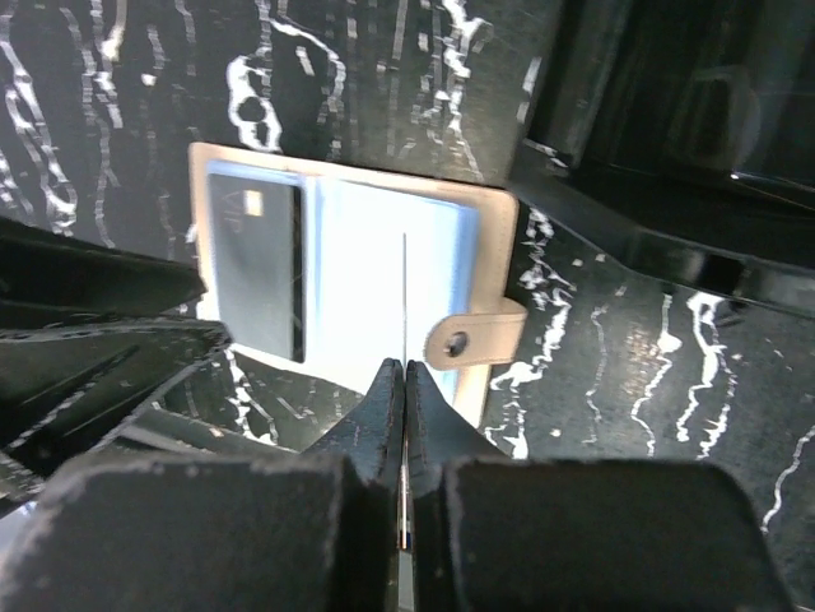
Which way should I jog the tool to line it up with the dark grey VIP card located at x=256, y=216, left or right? left
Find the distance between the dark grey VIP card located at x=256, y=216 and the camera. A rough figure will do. around 22 cm
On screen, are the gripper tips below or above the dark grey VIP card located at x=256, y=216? below
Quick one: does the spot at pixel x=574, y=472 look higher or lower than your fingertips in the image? lower
